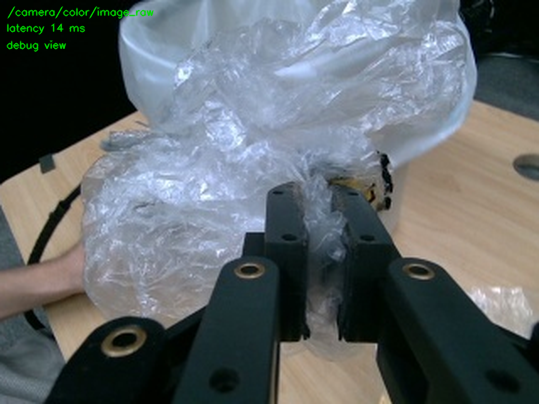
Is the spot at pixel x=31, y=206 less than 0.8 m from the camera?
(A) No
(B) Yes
B
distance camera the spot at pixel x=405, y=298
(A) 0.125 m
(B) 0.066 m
B
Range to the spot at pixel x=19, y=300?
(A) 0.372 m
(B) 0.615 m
A
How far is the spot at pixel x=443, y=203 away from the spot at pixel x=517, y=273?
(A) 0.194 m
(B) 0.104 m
B
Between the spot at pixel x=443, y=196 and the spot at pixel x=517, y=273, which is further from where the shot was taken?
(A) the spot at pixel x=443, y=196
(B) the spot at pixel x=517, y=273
A
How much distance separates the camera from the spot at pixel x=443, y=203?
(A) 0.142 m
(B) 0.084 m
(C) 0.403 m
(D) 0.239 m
C
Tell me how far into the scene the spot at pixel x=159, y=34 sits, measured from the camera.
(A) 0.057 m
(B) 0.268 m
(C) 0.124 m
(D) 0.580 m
B
